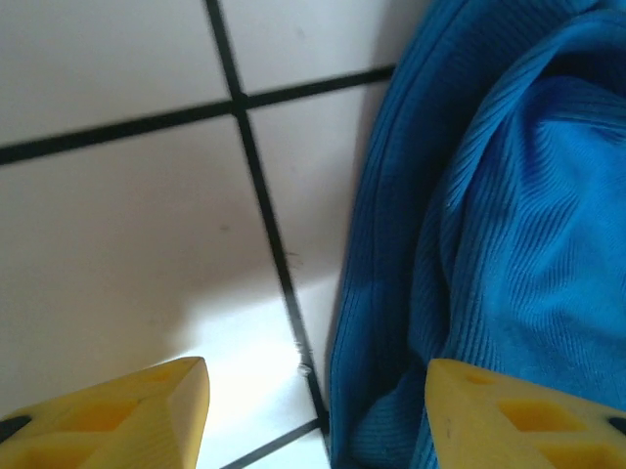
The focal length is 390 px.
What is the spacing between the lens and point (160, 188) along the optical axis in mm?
93

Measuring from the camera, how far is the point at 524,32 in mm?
111

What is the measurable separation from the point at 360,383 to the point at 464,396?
5.6 cm

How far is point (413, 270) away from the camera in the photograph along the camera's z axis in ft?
0.404

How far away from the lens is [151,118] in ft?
0.292

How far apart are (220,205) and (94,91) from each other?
0.037 metres

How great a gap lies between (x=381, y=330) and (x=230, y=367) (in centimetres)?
4.8

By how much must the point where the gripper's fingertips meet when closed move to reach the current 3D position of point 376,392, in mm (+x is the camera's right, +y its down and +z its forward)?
(20, 17, 33)

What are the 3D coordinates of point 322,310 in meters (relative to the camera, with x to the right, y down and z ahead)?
(0.003, 0.022, 0.118)

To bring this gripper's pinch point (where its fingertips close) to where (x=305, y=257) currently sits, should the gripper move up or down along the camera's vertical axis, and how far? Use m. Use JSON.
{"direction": "up", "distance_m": 0.028}

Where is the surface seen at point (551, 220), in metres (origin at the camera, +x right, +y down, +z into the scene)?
(0.078, -0.005, 0.124)

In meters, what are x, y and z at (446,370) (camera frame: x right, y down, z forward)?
(0.029, 0.029, 0.083)

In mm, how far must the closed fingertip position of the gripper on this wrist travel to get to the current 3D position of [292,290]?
27

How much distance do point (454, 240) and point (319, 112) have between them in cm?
5.2

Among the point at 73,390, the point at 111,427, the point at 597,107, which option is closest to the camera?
the point at 111,427

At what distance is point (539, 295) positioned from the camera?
0.132 metres

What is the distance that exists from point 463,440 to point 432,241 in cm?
5.6

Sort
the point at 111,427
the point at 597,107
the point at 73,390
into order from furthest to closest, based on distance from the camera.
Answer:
the point at 597,107, the point at 73,390, the point at 111,427

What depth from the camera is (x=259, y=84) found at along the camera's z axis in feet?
0.320

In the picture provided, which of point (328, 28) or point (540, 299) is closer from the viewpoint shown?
point (328, 28)

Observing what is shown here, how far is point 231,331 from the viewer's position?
0.107 metres

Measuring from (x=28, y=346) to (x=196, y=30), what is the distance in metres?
0.082

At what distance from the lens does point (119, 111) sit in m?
0.086

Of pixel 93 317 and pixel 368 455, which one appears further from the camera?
pixel 368 455

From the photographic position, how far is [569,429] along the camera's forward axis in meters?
0.064

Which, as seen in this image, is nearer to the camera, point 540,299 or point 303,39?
point 303,39

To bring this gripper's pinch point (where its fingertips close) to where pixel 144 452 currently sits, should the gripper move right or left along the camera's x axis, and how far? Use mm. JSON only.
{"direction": "left", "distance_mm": 28}
